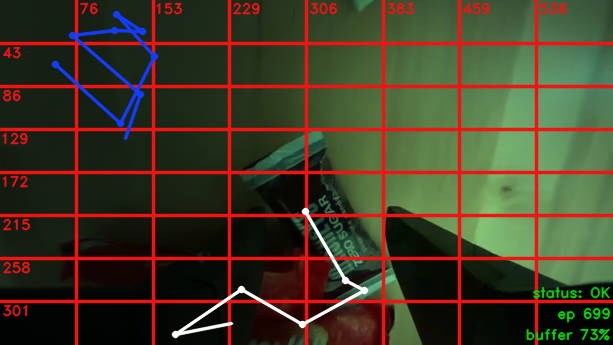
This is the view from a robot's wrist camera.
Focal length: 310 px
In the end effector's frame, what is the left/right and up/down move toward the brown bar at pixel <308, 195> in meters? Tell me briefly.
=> About 0.009 m to the left and 0.011 m up.
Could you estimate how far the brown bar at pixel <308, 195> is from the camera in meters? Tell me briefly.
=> About 0.105 m.
